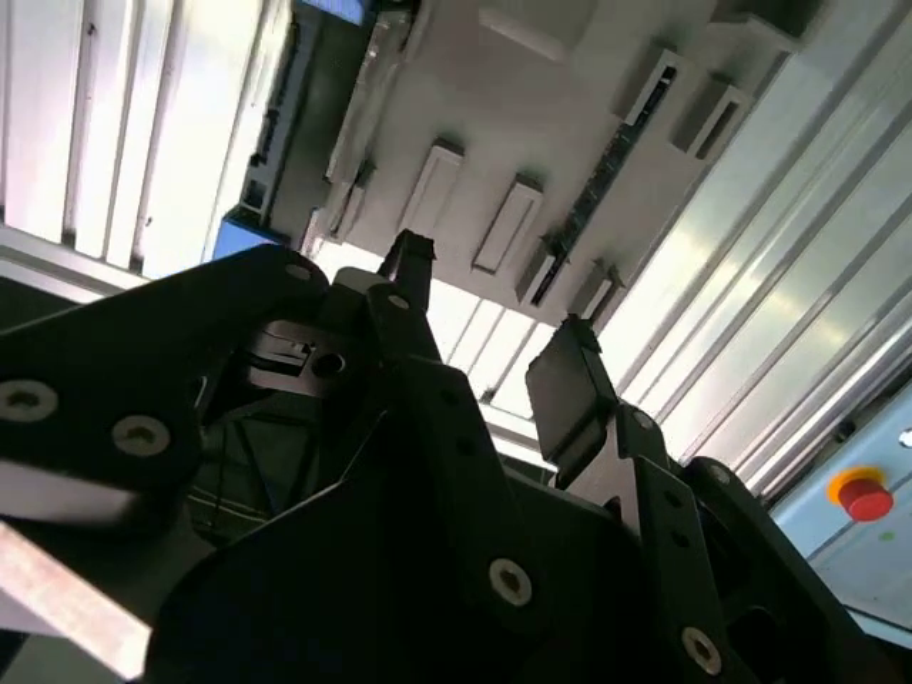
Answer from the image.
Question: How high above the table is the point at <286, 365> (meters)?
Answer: 0.233 m

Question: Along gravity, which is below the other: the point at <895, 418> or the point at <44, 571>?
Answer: the point at <895, 418>

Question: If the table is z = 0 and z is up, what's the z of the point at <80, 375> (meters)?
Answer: 0.265 m

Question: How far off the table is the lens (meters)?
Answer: 0.318 m

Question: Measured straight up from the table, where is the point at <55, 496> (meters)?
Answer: 0.278 m

